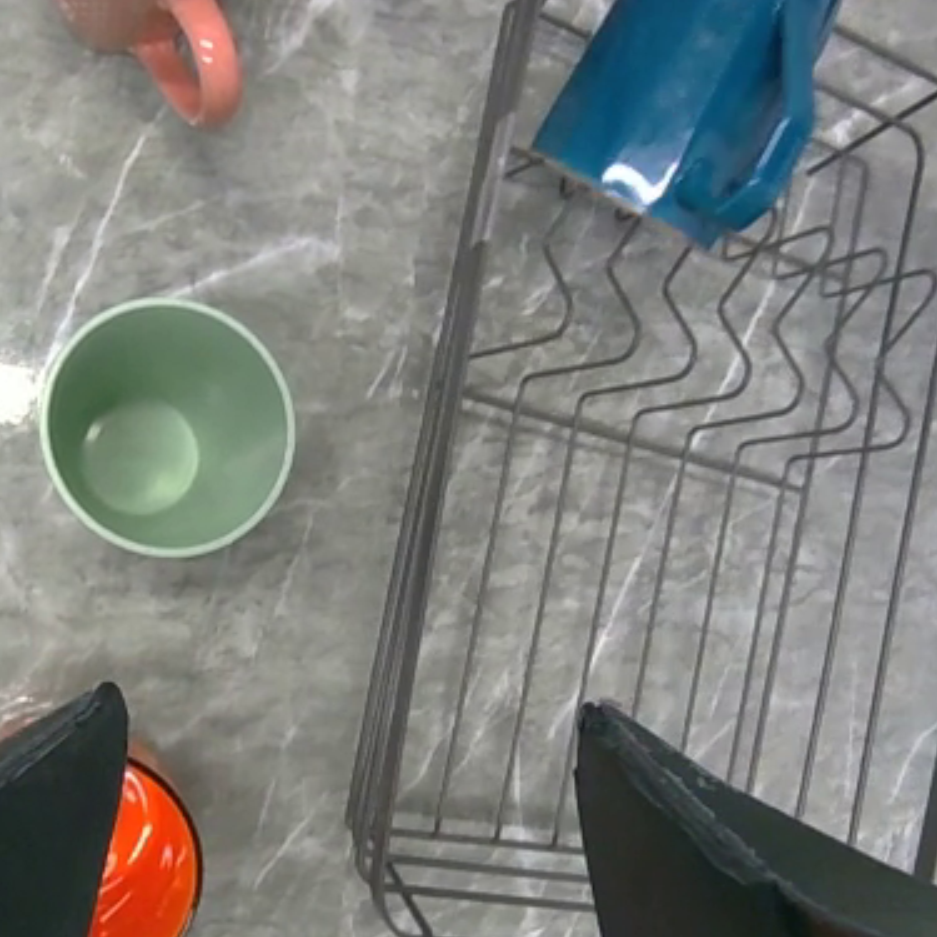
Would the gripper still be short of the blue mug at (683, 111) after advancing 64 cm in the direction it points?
No.

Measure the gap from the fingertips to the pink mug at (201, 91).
26.6 cm.

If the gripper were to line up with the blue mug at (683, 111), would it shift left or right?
Right.

